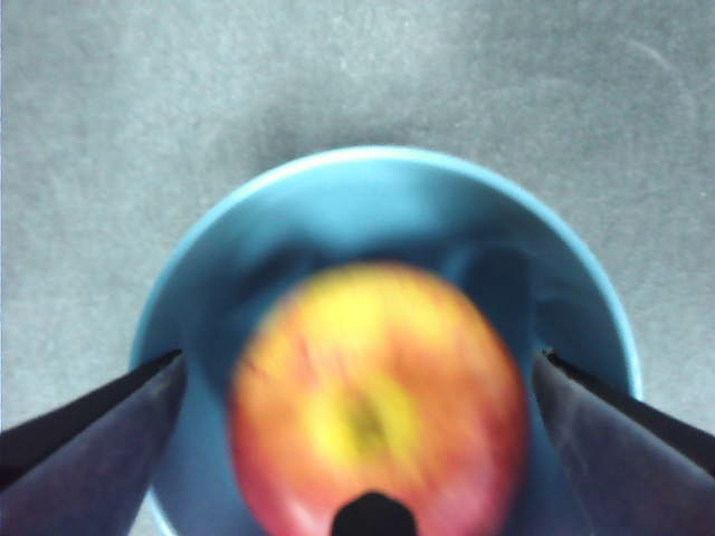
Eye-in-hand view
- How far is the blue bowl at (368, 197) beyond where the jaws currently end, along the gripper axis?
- 2.0 cm
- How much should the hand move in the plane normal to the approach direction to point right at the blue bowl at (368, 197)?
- right by 0.1 cm, up by 4.0 cm
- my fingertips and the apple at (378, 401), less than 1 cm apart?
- nope
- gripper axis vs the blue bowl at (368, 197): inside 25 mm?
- nope
